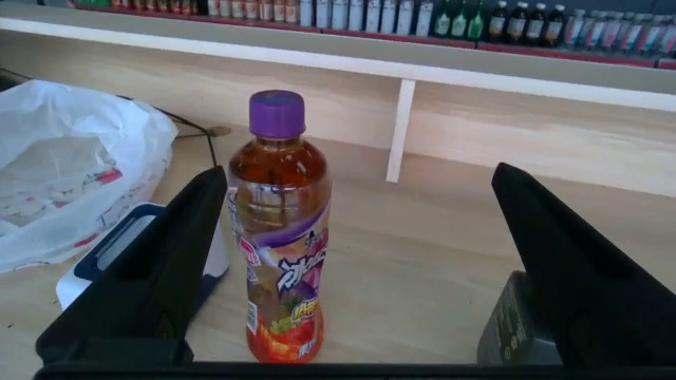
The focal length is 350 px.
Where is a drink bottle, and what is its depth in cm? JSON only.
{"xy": [279, 233], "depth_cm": 19.3}
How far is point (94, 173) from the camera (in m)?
0.521
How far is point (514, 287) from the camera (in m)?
0.241
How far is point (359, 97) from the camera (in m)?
0.585
